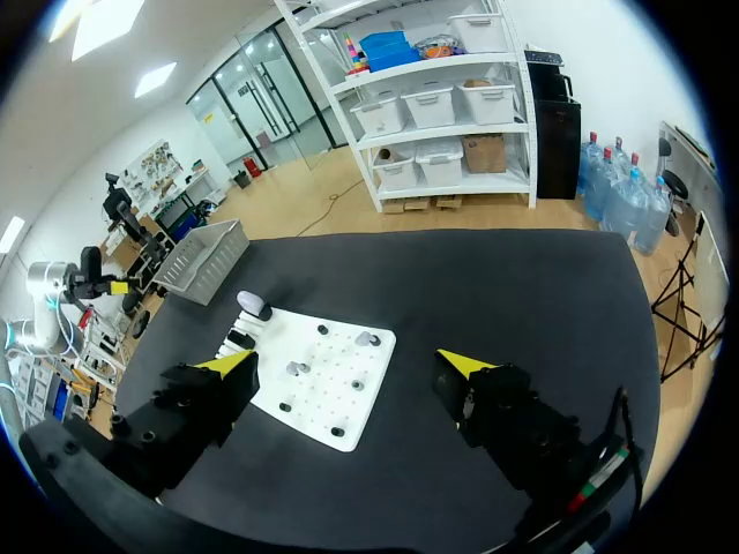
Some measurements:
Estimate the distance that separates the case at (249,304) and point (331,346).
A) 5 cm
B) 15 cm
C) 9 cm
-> B
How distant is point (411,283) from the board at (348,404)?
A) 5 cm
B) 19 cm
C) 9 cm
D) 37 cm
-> B
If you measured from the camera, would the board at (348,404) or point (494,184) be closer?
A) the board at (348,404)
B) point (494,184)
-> A
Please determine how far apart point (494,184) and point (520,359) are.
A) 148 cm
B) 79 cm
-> A
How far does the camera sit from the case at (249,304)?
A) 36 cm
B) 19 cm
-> A
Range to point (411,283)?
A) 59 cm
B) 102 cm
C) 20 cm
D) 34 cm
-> D
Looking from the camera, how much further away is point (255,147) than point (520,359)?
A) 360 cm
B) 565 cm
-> A
